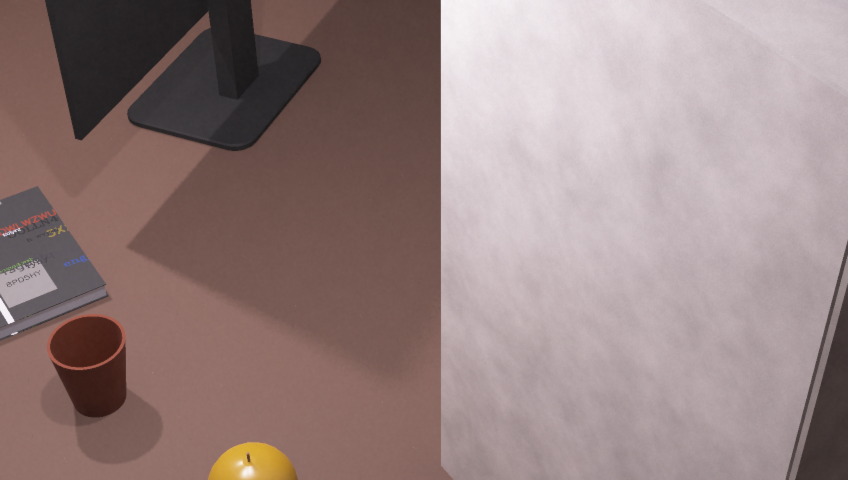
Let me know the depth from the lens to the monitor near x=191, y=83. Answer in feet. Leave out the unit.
5.6
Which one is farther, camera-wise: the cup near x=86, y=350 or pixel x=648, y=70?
cup near x=86, y=350
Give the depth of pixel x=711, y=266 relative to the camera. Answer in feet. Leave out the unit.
2.6
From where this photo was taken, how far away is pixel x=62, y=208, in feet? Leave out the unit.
5.1
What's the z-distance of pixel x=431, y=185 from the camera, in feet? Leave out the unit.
5.1
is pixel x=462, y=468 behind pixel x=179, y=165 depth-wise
no
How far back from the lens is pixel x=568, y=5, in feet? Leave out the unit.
2.7
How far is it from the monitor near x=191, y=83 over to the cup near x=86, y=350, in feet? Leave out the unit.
1.6
